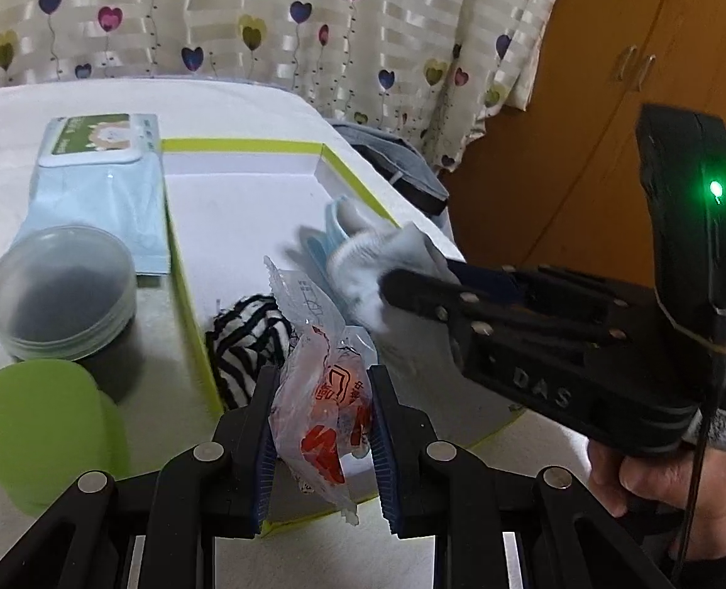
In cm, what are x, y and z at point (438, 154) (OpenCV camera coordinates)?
(21.7, -38.5, 101.8)

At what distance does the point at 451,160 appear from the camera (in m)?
1.004

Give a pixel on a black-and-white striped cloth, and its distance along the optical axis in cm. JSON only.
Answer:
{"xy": [249, 339], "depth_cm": 17.4}

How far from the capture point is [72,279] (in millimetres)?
124

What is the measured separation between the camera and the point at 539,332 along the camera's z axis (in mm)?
124

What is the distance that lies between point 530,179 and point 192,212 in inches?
35.41

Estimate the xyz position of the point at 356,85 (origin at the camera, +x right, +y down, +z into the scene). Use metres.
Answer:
(-0.005, -0.496, 0.826)

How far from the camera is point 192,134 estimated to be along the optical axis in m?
0.343

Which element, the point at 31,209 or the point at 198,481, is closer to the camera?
the point at 198,481

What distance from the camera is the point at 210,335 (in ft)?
0.562

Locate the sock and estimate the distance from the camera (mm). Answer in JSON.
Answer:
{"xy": [371, 260], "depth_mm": 178}

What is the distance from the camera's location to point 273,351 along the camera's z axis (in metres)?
0.172

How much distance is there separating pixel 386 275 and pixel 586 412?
0.106 metres

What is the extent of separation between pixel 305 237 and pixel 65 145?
18.0 centimetres

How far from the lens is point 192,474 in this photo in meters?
0.067

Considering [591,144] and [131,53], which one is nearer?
[131,53]

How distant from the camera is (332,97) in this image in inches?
32.83

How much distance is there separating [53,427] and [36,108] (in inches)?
16.92

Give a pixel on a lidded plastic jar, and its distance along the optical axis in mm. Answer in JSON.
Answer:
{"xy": [63, 289], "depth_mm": 120}

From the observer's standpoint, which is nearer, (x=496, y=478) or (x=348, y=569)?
(x=496, y=478)
